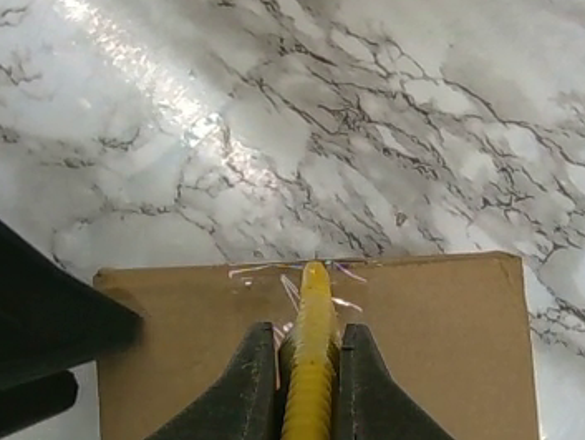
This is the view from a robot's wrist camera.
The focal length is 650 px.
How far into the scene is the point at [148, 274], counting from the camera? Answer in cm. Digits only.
21.3
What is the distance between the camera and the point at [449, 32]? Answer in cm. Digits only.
32.1
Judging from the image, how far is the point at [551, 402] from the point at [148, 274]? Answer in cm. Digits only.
20.9
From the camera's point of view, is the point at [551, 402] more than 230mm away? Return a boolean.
true
